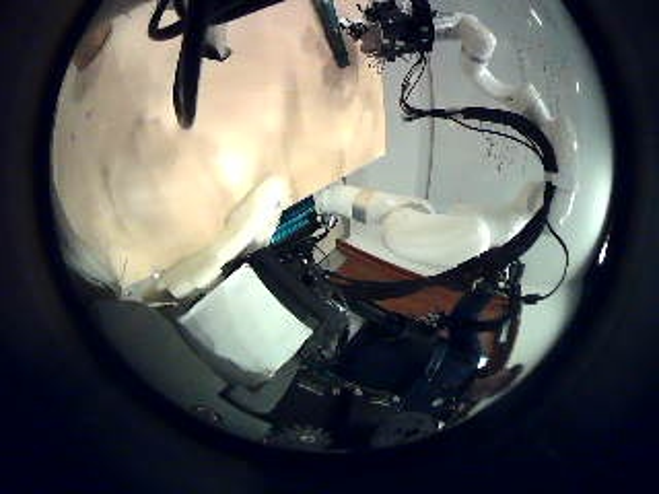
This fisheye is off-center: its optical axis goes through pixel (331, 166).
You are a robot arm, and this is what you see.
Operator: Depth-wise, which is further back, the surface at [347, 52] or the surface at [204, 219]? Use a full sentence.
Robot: Seen from the camera, of the surface at [347, 52] and the surface at [204, 219] the further one is the surface at [347, 52].
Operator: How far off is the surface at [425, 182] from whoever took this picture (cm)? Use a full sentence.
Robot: Measured from the camera, the surface at [425, 182] is 110.3 cm away.
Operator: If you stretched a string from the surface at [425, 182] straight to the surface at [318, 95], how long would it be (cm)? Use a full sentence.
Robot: The actual distance between the surface at [425, 182] and the surface at [318, 95] is close to 109.9 cm.
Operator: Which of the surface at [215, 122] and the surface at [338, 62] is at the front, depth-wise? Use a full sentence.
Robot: In this photo, of the surface at [215, 122] and the surface at [338, 62], the one closer to the camera is the surface at [215, 122].
